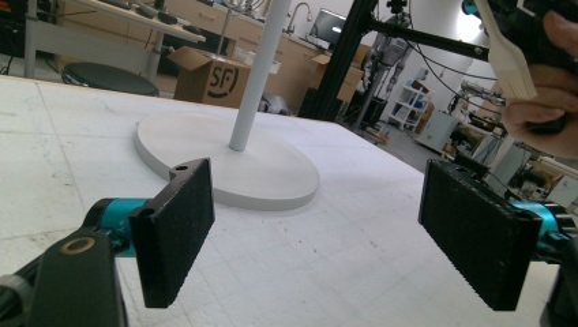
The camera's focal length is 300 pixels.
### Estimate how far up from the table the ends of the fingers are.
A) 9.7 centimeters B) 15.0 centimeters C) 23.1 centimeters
A) 9.7 centimeters

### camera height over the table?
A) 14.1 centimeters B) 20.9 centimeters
A) 14.1 centimeters

